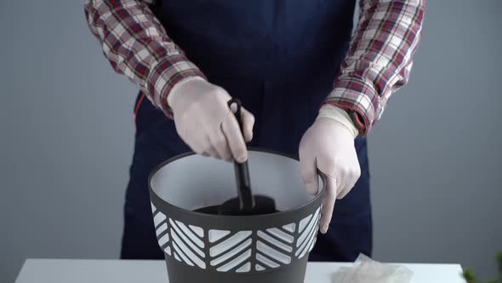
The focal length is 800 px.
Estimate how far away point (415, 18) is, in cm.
146.8
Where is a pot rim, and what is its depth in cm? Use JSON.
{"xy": [236, 216], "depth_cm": 101.6}
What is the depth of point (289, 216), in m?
1.029
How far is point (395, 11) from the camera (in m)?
1.452
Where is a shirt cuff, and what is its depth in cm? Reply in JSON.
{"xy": [170, 79], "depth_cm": 133.7}
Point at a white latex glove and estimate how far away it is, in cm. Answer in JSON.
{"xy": [329, 161], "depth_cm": 124.9}
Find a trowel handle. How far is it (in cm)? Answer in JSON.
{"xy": [242, 169], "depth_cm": 111.6}
